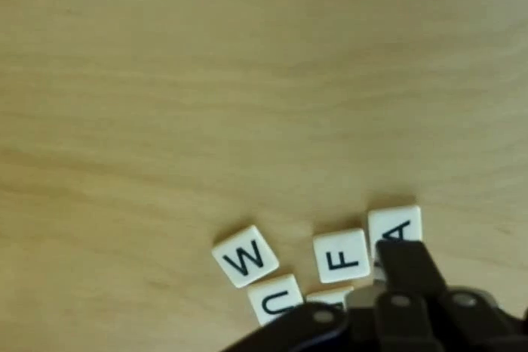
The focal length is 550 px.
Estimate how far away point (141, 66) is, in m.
0.177
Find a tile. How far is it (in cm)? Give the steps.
Location: (397, 220)
Endpoints: (368, 234), (422, 226)
Span in pixels = sqrt((422 - 368)^2 + (234 - 226)^2) = 55 px
Physical span ≈ 1.9 cm
Distance from the camera = focal length * physical span / span in pixels = 550 * 1.9 / 55 = 19.0 cm
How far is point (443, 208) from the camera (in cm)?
19.9
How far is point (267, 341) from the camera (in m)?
0.111
